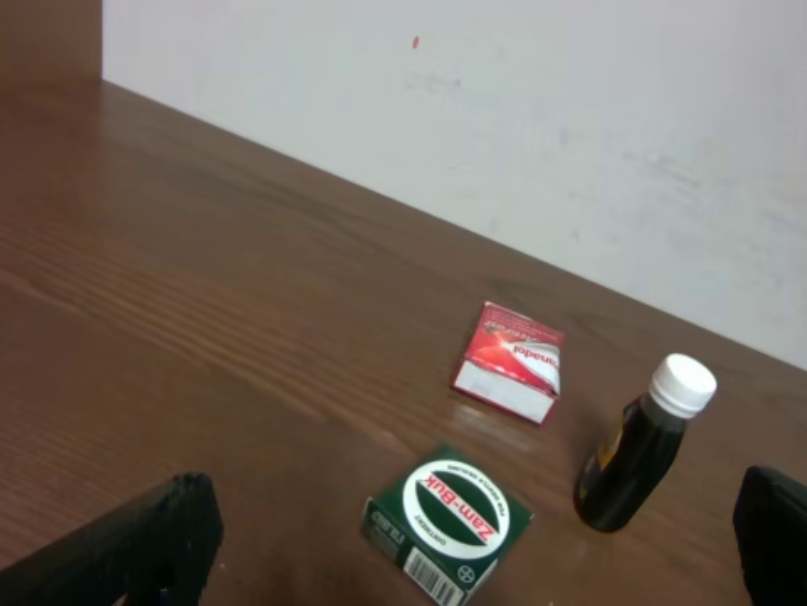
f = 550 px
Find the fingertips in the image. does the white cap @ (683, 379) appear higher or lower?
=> Higher
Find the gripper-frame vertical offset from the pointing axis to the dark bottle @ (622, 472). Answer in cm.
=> Down 14.4 cm
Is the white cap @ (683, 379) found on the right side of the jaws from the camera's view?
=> Yes
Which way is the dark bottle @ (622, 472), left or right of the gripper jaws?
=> Right
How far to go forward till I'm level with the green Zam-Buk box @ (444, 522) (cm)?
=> 11.5 cm
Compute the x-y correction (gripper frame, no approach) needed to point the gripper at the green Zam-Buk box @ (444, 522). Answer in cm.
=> Left 0.9 cm / down 13.3 cm
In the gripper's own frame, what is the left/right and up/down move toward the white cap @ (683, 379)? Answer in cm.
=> Right 11.1 cm / down 8.4 cm
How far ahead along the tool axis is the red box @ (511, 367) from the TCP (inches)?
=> 9.5 in
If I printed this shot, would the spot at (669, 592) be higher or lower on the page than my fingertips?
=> Lower
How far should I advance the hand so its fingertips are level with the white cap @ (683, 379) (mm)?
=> 162 mm
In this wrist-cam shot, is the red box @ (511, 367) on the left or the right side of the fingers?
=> Right
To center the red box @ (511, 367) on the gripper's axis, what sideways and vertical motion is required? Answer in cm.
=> Right 3.1 cm / down 12.9 cm
